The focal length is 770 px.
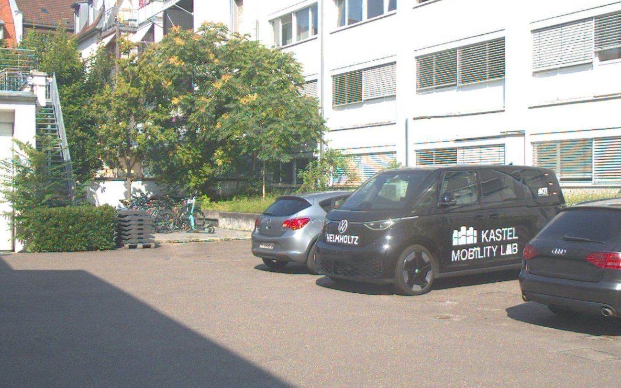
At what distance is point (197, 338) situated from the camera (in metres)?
8.15

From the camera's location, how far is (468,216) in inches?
480

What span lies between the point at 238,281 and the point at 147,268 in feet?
10.1

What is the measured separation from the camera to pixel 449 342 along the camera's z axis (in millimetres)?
7888

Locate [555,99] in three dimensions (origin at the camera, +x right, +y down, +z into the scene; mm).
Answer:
(6936, -2535, 21896)

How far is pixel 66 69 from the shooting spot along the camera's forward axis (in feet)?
104

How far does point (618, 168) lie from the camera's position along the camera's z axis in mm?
20119

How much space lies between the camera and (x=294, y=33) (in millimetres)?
33999

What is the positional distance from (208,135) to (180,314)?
1971cm

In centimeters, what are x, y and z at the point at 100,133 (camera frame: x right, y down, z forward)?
(-749, -207, 2754)

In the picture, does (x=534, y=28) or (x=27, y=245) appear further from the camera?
(x=534, y=28)

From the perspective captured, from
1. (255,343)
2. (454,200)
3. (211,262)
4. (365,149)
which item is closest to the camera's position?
(255,343)

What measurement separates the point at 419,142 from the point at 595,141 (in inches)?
283

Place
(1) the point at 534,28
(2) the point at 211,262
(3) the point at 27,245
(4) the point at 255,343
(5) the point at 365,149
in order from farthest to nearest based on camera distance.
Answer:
(5) the point at 365,149
(1) the point at 534,28
(3) the point at 27,245
(2) the point at 211,262
(4) the point at 255,343

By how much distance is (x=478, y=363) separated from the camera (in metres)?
6.96

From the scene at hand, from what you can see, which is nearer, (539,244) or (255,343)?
(255,343)

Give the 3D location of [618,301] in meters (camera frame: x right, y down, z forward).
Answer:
(3.16, 1.05, 7.94)

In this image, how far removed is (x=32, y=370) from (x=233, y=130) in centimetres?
2123

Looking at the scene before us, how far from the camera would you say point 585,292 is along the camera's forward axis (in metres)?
8.25

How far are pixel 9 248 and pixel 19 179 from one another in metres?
2.16

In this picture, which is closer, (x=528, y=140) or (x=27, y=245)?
(x=27, y=245)

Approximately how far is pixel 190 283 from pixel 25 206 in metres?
9.37

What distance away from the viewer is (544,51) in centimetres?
2208
